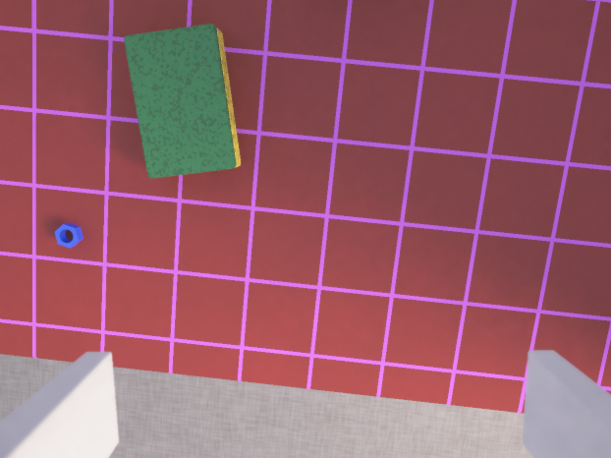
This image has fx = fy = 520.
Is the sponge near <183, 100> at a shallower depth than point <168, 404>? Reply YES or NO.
YES
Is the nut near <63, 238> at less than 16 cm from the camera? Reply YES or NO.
NO
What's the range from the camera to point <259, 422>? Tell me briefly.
Point <259, 422> sits about 119.2 cm away.
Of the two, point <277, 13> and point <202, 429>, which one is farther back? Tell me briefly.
I'd go with point <202, 429>.
